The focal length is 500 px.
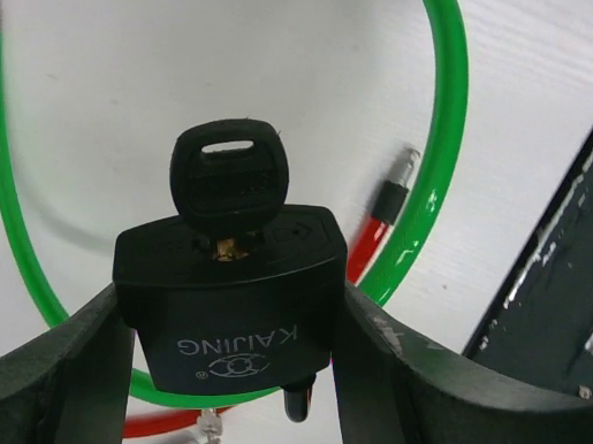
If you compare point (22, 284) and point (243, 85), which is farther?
point (22, 284)

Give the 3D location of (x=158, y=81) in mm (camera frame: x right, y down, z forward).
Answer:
(-88, -89, 306)

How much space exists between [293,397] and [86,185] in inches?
9.03

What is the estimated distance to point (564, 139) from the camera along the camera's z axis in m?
0.322

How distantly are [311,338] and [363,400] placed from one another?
3.1 centimetres

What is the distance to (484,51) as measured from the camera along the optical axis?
307 millimetres

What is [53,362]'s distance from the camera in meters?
0.080

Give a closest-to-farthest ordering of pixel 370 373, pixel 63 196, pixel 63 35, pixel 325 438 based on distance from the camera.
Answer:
pixel 370 373, pixel 63 35, pixel 63 196, pixel 325 438

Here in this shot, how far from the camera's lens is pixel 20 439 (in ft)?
0.197

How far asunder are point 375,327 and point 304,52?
23.6 centimetres

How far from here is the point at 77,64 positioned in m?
0.303

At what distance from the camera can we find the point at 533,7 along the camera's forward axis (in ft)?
0.988

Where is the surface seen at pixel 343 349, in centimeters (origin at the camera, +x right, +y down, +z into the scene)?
(1.1, 3.1, 12.2)

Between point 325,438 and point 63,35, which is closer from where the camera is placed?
point 63,35

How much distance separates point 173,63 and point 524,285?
0.884 ft

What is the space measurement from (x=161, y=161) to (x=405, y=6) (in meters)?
0.176

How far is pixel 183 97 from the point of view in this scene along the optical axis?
30.9 cm

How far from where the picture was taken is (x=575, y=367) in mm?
358

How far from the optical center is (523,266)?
343 mm

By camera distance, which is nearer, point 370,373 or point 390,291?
point 370,373

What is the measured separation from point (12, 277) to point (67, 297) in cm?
4.3

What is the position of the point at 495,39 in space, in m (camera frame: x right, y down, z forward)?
(0.115, -0.107, 0.305)

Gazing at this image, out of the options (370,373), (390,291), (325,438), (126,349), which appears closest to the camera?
(370,373)
